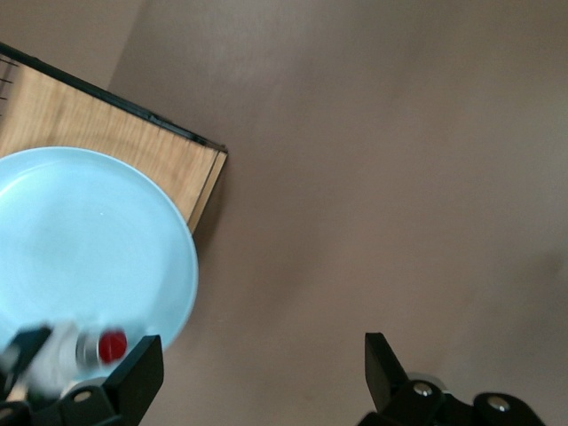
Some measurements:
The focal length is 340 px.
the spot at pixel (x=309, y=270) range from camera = 18.5 inches
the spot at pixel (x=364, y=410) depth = 20.3 inches
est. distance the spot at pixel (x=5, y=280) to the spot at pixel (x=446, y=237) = 19.6 inches
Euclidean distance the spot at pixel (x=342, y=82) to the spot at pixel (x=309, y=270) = 9.8 inches
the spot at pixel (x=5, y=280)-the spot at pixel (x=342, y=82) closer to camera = the spot at pixel (x=5, y=280)
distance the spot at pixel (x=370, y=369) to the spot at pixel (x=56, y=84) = 11.0 inches
